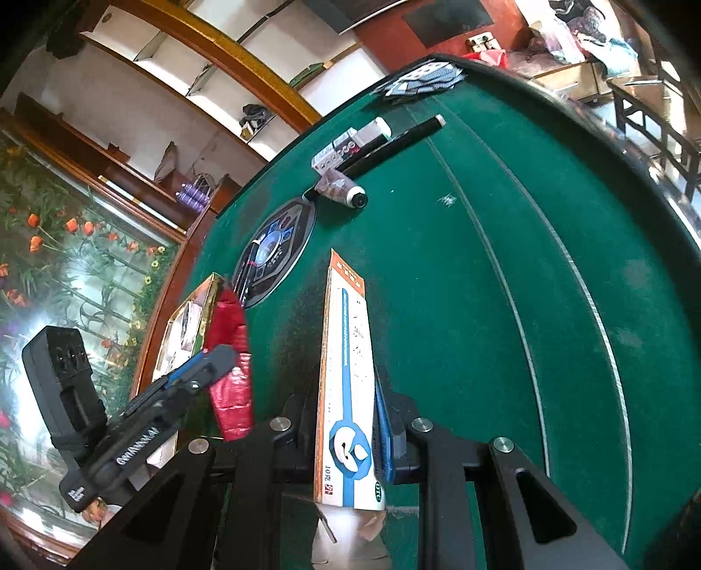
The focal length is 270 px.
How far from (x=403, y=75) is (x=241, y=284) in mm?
489

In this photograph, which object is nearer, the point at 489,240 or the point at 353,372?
the point at 353,372

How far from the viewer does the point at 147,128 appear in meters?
1.195

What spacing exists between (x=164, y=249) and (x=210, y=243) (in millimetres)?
912

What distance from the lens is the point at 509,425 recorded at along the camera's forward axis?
107 millimetres

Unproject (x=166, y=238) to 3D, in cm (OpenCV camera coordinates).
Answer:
(-108.6, -38.8, 132.7)

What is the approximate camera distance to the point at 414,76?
1.092 ft

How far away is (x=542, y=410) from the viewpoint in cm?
9.9

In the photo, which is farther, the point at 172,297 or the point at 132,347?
the point at 172,297

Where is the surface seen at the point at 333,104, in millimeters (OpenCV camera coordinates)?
(-76, -1173, 1281)

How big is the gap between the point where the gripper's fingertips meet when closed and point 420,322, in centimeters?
6.6

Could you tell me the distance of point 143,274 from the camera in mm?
1171

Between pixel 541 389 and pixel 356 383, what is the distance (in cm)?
9.5

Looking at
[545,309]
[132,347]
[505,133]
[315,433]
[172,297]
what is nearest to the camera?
[315,433]

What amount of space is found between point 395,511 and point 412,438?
0.293 ft

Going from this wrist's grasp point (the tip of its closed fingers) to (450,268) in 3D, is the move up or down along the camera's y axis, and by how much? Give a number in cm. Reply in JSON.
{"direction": "up", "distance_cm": 5.9}

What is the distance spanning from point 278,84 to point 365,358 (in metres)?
1.646

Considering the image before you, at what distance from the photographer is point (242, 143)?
1287mm

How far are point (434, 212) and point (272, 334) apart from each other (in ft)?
0.649

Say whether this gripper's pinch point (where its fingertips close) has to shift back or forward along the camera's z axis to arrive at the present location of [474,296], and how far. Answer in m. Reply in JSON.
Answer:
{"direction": "forward", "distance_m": 0.023}

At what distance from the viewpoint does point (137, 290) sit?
1.120 meters

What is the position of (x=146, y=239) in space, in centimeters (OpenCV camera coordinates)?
(-117.7, -37.4, 123.4)

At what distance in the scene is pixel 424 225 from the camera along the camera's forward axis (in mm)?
204

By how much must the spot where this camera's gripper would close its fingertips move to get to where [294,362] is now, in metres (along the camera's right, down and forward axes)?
(-0.047, 0.017, 0.104)

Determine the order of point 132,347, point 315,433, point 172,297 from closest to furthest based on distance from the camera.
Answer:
point 315,433, point 132,347, point 172,297

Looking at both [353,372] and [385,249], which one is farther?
[385,249]

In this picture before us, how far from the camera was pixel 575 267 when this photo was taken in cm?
11.2
